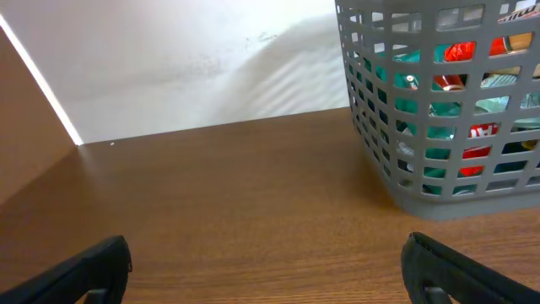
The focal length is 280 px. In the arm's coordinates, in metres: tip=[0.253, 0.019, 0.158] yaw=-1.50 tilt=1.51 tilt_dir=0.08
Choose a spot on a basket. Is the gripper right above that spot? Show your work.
Basket: at (445, 110)
Spot straight below the gripper: below the picture
Gap right in the picture ≈ 0.144 m
Gap up in the picture ≈ 0.147 m
Picture right, in the arm's axes = (cos(yaw), sin(yaw)) = (cos(-1.50), sin(-1.50)) = (0.071, -0.997)
Picture up, in the arm's axes = (-sin(yaw), cos(yaw)) = (0.997, 0.071)
Move = gap right × picture right + gap up × picture up = 0.144 × (0.071, -0.997) + 0.147 × (0.997, 0.071) = (0.157, -0.133) m
New position = tip + move = (0.253, 0.019) + (0.157, -0.133) = (0.410, -0.114) m
Distance to move = √(0.157² + (-0.133)²) = 0.206 m
Lined up (within 0.02 m)? 0.206 ≥ 0.02, so no
